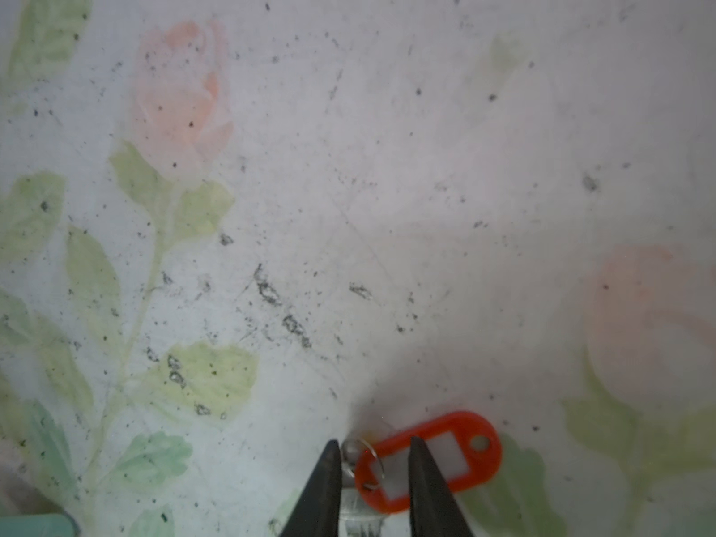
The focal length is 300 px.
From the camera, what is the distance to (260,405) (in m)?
0.110

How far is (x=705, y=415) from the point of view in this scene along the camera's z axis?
0.073 metres

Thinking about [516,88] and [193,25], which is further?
[193,25]

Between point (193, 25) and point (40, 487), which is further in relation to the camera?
point (40, 487)

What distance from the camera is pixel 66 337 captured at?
133mm

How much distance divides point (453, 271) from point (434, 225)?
14 mm

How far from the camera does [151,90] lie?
0.113 m

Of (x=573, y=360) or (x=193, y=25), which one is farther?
(x=193, y=25)

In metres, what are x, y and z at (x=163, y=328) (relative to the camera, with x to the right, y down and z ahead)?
(-0.074, 0.022, 0.119)

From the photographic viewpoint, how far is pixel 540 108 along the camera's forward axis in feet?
0.261

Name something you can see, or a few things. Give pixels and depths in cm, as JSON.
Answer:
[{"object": "red tag", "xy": [449, 451], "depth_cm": 9.1}]

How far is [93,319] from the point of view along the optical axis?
5.05 inches

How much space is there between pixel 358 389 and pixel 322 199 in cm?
5.9

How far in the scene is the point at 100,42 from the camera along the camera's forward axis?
11.7cm

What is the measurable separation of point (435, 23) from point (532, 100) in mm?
33

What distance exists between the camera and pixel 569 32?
0.077 m

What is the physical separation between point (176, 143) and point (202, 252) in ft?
0.119

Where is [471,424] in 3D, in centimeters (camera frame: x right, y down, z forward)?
(3.5, 4.5, 8.9)
